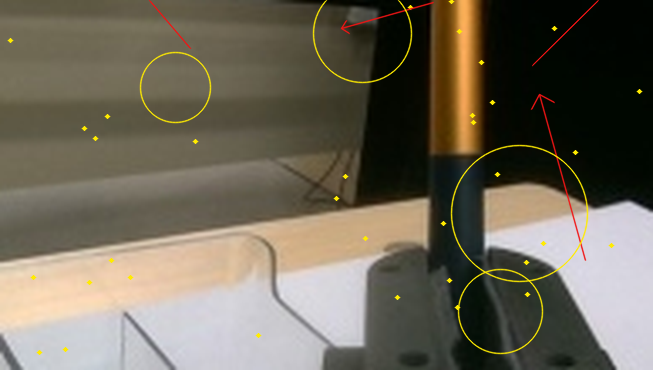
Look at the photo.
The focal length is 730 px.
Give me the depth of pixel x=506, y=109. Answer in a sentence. Pixel x=506, y=109 appears at a camera distance of 1.65 meters.
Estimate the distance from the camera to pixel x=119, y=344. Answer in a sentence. The estimated depth of pixel x=119, y=344 from the camera is 0.21 meters.
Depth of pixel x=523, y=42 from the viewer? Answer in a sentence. The camera sees pixel x=523, y=42 at a depth of 1.59 meters.
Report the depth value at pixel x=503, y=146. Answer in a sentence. The camera sees pixel x=503, y=146 at a depth of 1.67 meters.
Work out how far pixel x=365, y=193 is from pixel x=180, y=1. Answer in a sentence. The estimated distance from pixel x=180, y=1 to pixel x=365, y=193 is 0.55 meters.
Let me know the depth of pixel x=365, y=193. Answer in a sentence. Relative to the camera, pixel x=365, y=193 sits at a depth of 1.60 meters.
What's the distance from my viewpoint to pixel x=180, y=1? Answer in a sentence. The camera depth at pixel x=180, y=1 is 1.59 meters.
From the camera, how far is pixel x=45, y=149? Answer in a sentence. Seen from the camera, pixel x=45, y=149 lies at a depth of 1.52 meters.
